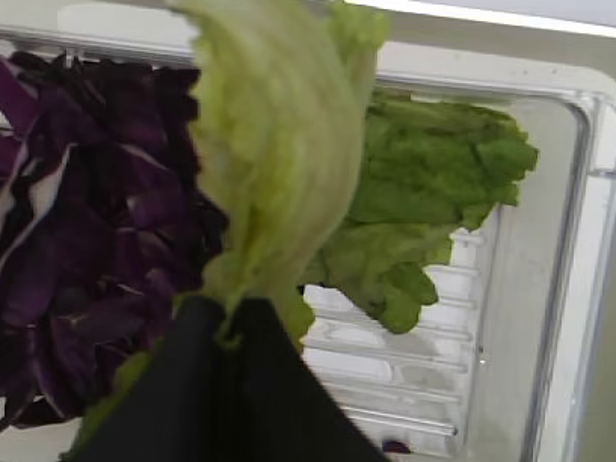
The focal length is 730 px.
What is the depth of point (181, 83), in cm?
22.4
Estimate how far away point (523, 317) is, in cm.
24.6
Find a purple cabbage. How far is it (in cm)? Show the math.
Location: (97, 227)
Endpoints: (68, 419), (84, 61)
Span in pixels = √((84 − 68)² + (419 − 61)²) = 358 px
True span ≈ 11.9 cm
Distance from the camera = focal length × true span / span in pixels = 730 × 11.9 / 358 = 24.3 cm
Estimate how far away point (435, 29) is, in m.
0.227
